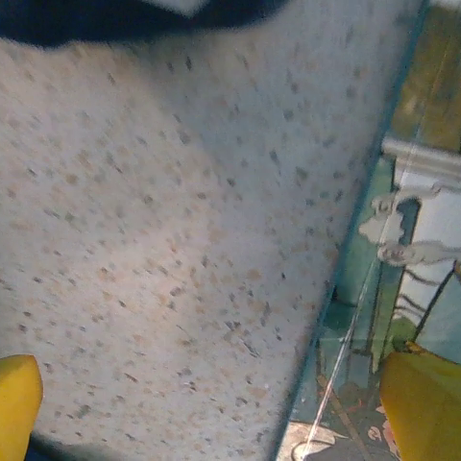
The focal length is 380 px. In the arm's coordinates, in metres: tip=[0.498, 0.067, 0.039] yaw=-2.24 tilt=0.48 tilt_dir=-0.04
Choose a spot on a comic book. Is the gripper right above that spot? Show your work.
Comic book: at (433, 279)
Where the gripper would land: (232, 340)
Offset right in the picture ~ 0.054 m
Offset up in the picture ~ 0.021 m
Picture right, in the arm's axes = (cos(yaw), sin(yaw)) = (cos(-2.24), sin(-2.24)) = (-0.620, -0.784)
Picture up, in the arm's axes = (-sin(yaw), cos(yaw)) = (0.784, -0.620)
Move = offset right * picture right + offset up * picture up = 0.054 * (-0.620, -0.784) + 0.021 * (0.784, -0.620) = (-0.017, -0.055) m
Target = tip + move = (0.498, 0.067) + (-0.017, -0.055) = (0.481, 0.012) m
Distance to move = sqrt((-0.017)**2 + (-0.055)**2) = 0.058 m
Lined up (within 0.02 m)? 0.058 >= 0.02, so no
